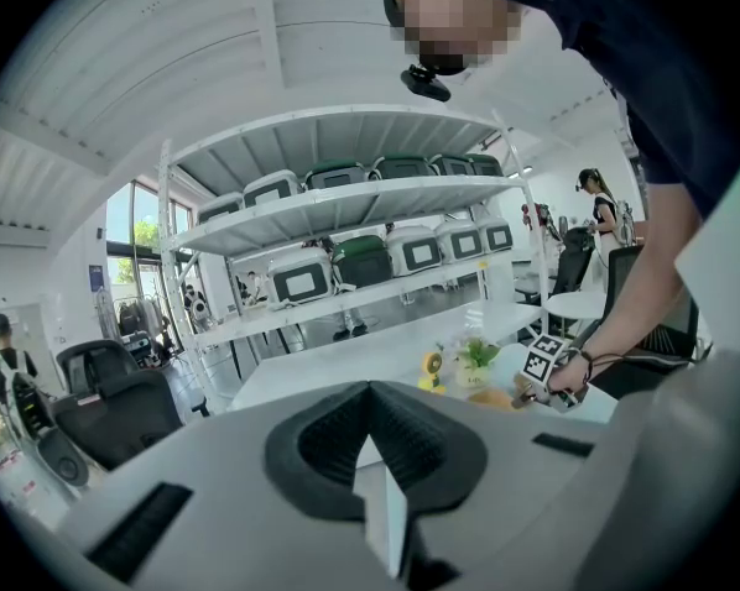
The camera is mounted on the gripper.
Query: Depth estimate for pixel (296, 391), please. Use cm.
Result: 78.2cm
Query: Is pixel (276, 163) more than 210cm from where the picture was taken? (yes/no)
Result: no
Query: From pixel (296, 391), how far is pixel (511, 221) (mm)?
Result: 5549mm
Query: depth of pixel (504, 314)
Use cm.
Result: 109.2cm
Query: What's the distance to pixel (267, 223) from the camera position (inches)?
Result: 29.2in
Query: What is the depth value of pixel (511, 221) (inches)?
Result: 153.9in
